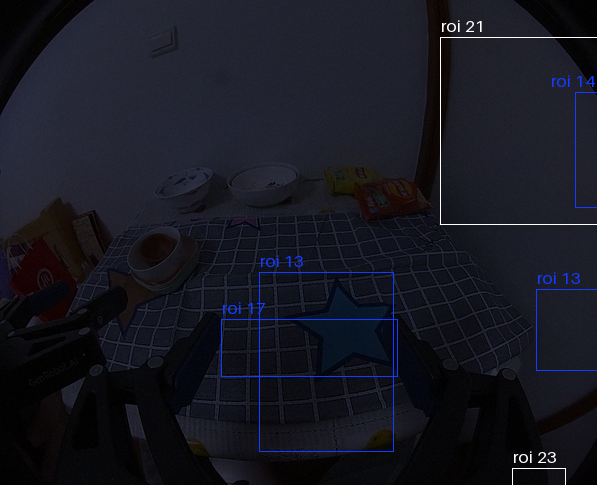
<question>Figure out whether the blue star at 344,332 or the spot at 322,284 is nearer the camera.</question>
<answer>The blue star at 344,332.</answer>
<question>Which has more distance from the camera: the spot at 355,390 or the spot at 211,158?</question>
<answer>The spot at 211,158.</answer>
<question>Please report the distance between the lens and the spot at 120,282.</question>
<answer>Around 37.5 cm.</answer>
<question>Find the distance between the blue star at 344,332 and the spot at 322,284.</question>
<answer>Around 9.6 cm.</answer>
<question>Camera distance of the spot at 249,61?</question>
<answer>Around 45.4 cm.</answer>
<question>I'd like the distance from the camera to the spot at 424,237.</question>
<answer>Around 47.6 cm.</answer>
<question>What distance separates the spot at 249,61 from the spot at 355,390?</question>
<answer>Around 76.6 cm.</answer>
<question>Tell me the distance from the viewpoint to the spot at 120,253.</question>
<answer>Around 45.8 cm.</answer>
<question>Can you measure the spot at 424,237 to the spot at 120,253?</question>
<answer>Around 75.6 cm.</answer>
